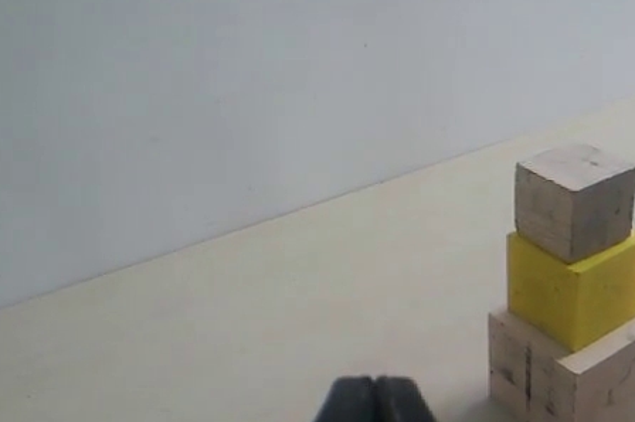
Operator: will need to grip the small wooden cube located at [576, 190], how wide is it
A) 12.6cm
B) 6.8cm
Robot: B)
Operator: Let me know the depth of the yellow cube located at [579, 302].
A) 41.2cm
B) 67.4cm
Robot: A)
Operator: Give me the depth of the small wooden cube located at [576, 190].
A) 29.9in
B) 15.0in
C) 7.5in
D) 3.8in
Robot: B)
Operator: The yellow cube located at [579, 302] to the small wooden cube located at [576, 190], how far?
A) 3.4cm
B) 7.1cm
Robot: B)
